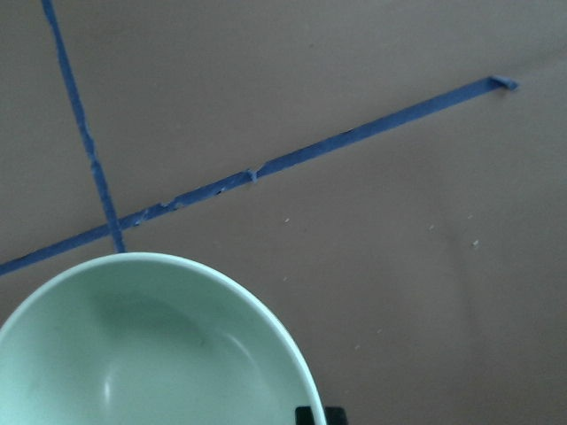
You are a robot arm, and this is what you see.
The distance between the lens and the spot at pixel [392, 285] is 0.287 m.
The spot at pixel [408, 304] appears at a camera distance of 0.284 m.
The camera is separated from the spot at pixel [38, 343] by 0.189 m.
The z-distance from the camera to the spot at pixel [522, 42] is 0.269 m.
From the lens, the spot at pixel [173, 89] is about 0.329 m away.
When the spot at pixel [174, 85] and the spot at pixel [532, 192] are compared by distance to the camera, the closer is the spot at pixel [532, 192].
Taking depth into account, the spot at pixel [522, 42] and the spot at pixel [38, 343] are 0.331 m apart.
